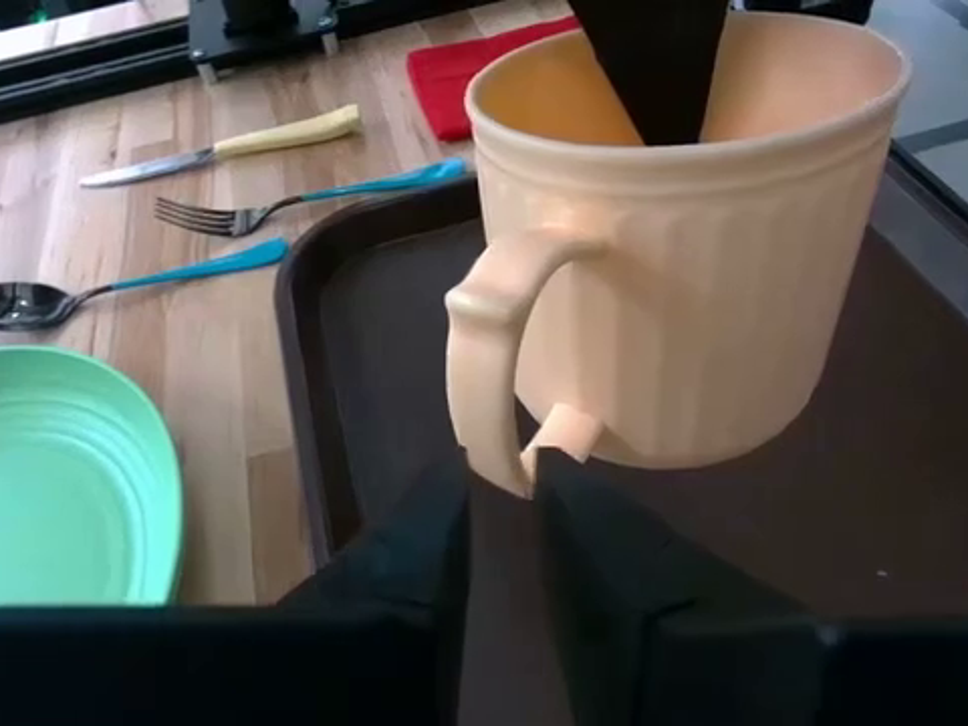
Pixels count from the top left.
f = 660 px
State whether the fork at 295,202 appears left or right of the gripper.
Left
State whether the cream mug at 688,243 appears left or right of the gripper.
Right
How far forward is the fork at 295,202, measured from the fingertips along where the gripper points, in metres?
~0.362 m
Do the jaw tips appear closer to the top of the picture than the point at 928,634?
Yes
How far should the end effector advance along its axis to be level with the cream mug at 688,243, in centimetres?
~2.1 cm
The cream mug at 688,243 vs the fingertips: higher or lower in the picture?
Higher
